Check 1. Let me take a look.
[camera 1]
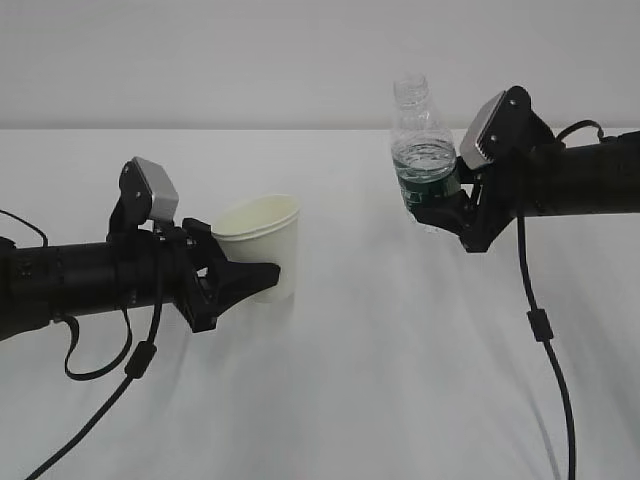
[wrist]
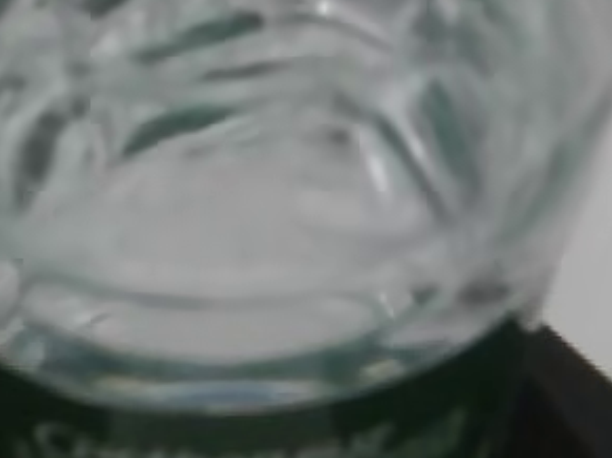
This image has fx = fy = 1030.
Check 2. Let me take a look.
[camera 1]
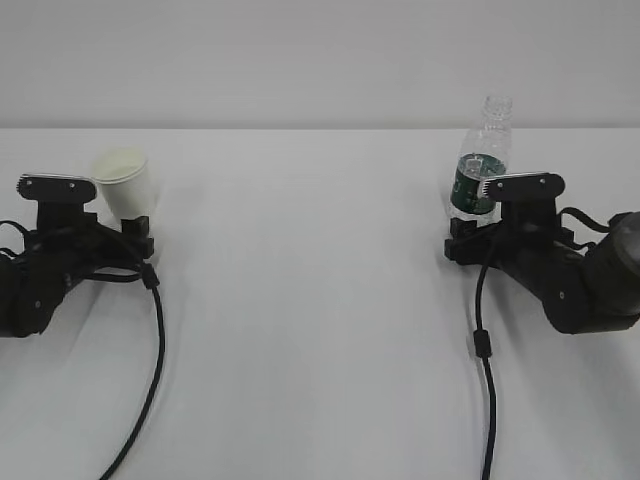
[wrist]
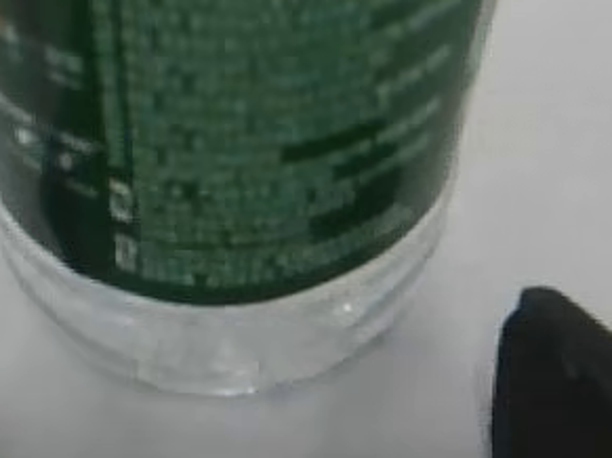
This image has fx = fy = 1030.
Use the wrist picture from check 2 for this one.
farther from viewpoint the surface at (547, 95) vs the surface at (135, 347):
The surface at (547, 95)
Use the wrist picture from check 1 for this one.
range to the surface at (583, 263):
29.8 cm
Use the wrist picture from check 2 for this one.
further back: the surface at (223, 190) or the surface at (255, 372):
The surface at (255, 372)
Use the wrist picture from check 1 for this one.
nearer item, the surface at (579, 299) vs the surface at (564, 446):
The surface at (564, 446)
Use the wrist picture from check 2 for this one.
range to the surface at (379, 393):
13.1 cm
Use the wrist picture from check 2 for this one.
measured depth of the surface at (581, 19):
17.6 cm
